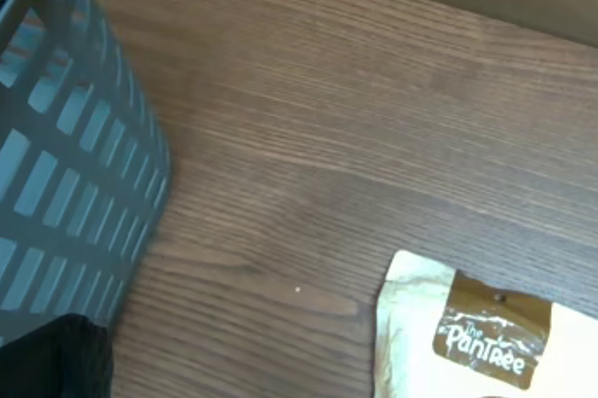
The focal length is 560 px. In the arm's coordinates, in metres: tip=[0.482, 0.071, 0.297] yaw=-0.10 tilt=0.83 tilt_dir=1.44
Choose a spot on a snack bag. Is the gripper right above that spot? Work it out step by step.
Snack bag: at (493, 357)
Spot straight below the gripper: (356, 366)
Error right in the picture ≈ 0.087 m
Error up in the picture ≈ 0.007 m
Picture right, in the arm's axes = (cos(yaw), sin(yaw)) = (cos(-0.10), sin(-0.10)) = (0.995, -0.100)
Picture up, in the arm's axes = (-sin(yaw), cos(yaw)) = (0.100, 0.995)
Move = error right * picture right + error up * picture up = 0.087 * (0.995, -0.100) + 0.007 * (0.100, 0.995) = (0.087, -0.002) m
Target = tip + move = (0.482, 0.071) + (0.087, -0.002) = (0.569, 0.069) m
Distance to move = sqrt(0.087^2 + (-0.002)^2) = 0.087 m
Lined up (within 0.02 m)? 0.087 >= 0.02, so no
